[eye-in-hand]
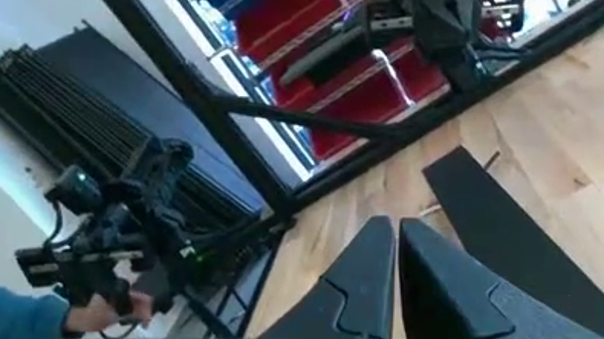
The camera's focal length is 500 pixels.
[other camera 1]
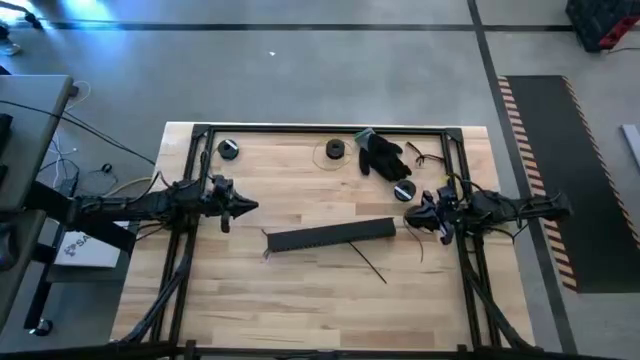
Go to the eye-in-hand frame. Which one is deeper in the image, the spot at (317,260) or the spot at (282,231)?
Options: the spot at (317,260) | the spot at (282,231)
the spot at (282,231)
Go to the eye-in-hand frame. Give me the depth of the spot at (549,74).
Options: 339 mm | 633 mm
633 mm
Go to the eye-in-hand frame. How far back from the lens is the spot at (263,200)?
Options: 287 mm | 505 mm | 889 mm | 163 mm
889 mm
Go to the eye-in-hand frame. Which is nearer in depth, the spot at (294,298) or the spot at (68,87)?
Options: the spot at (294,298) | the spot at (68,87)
the spot at (294,298)
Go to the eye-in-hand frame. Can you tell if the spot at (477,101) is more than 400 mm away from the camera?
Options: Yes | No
Yes
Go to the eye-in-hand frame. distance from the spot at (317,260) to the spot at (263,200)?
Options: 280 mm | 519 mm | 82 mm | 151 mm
280 mm
